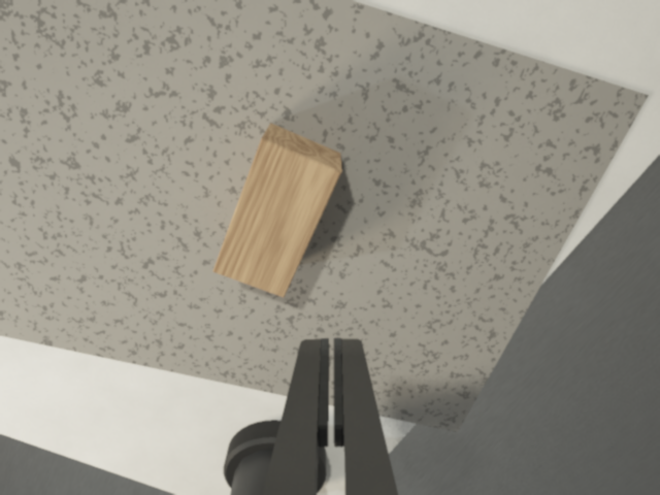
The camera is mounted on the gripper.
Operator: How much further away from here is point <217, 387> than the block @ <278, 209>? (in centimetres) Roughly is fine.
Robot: about 12cm
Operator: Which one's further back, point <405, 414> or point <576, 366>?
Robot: point <576, 366>
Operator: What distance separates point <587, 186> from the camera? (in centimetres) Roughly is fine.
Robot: about 30cm
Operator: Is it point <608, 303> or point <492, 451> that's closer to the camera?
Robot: point <608, 303>
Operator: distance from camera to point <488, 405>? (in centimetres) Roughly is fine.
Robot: about 158cm
